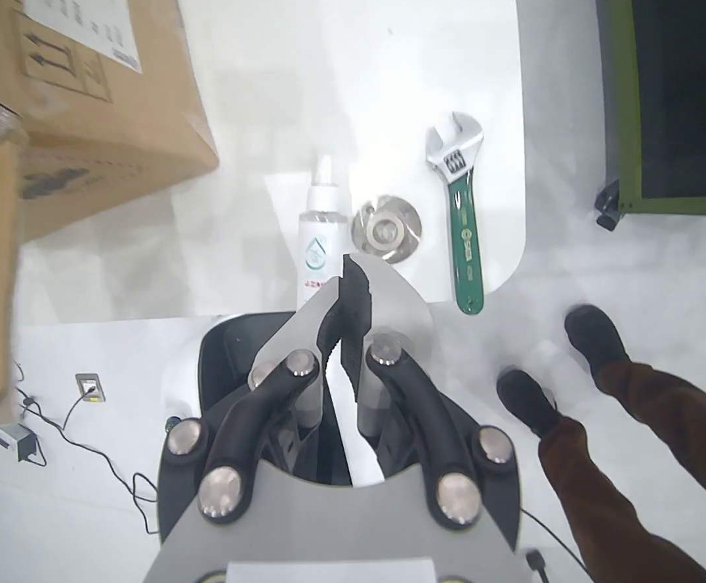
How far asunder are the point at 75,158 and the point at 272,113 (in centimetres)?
14.6

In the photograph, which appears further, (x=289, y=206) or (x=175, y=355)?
(x=175, y=355)

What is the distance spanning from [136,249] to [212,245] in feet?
0.284

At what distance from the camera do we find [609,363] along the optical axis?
2.505 ft

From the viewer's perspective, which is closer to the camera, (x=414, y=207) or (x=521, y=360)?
(x=414, y=207)

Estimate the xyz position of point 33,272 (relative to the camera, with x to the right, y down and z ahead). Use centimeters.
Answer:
(-36.9, -2.1, 33.5)

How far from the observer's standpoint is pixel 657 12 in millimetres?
526

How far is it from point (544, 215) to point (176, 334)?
1.174 metres

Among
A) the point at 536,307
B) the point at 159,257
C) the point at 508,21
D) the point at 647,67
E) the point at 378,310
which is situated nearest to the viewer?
the point at 378,310

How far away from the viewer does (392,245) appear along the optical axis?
24.0 cm

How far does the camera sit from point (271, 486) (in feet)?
0.201

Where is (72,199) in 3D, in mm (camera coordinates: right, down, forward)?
(-217, -70, 226)

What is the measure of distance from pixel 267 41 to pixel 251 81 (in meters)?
0.034

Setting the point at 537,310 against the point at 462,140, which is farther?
the point at 537,310

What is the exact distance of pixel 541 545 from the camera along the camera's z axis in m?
1.019

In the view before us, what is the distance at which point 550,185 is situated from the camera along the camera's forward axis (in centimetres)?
75.9

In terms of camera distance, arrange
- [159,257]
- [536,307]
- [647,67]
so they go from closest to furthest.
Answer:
1. [159,257]
2. [647,67]
3. [536,307]

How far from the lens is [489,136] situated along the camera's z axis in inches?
8.95

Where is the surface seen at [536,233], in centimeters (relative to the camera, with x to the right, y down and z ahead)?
(46.8, -14.8, 79.2)

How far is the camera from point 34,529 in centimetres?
144.2

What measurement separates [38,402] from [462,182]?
71.89 inches

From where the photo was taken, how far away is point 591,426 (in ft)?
2.952

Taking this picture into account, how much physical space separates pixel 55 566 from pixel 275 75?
252.6 cm
